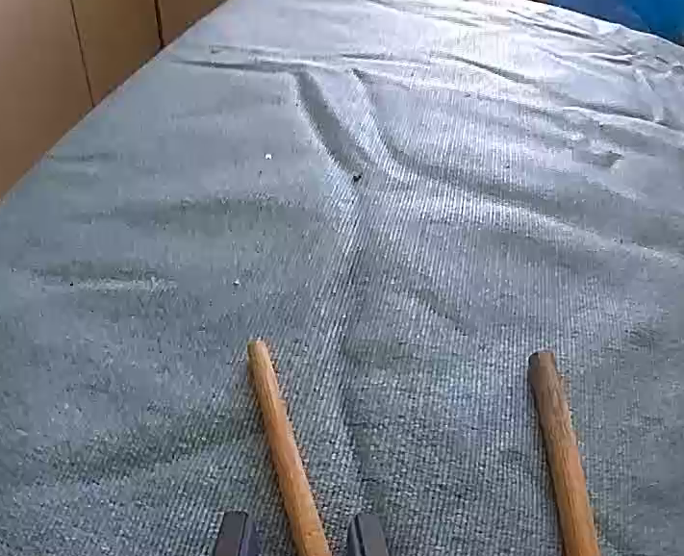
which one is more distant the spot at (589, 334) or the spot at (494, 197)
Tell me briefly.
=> The spot at (494, 197).
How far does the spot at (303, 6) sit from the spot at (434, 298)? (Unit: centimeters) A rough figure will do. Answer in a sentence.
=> That's roughly 28 centimetres.
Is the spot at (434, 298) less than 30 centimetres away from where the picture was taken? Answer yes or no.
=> Yes
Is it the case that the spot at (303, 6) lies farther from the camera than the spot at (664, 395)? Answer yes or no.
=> Yes
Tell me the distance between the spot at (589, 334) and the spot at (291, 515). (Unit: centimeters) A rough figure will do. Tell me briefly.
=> 11 centimetres
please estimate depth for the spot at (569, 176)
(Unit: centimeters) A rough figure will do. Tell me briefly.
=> 24 centimetres, roughly.
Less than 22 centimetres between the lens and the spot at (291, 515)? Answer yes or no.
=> Yes
